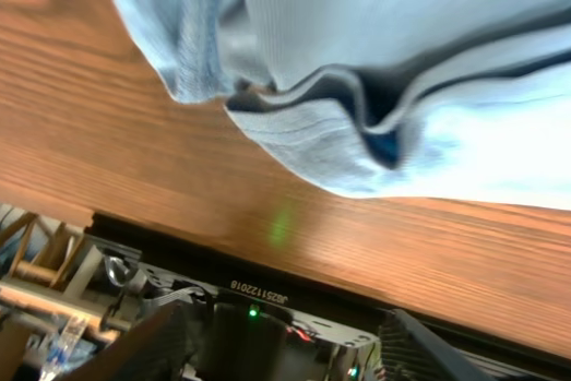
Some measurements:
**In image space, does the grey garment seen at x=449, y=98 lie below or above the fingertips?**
above

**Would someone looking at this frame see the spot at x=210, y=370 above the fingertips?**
no

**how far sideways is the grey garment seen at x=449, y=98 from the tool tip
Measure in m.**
right: 0.05

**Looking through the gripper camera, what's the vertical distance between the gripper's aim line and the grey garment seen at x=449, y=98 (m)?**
up: 0.05

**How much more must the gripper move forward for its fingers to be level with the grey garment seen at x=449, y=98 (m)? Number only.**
0.04

